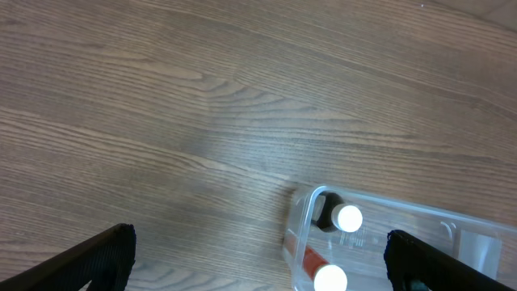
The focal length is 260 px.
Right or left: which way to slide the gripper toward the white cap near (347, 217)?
right
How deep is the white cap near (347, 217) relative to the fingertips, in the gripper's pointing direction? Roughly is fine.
6 in
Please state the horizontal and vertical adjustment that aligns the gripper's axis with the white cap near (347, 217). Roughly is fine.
right by 4 in and down by 5 in
